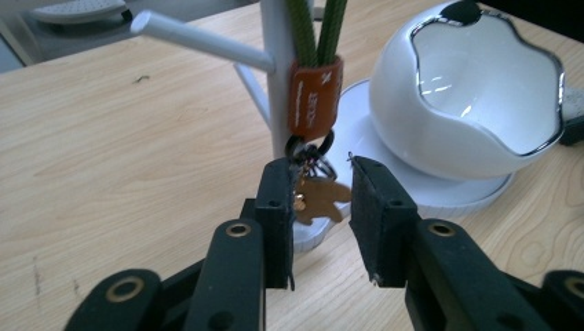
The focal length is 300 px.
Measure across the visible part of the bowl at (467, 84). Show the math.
Physical size ≈ 12.0 cm
Edges: (391, 39), (540, 156)
Size in the image = sqrt((540 - 391)^2 + (156 - 39)^2) = 189 px
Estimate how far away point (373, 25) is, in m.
0.428
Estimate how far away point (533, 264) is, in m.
0.210
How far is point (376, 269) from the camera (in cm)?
8.3
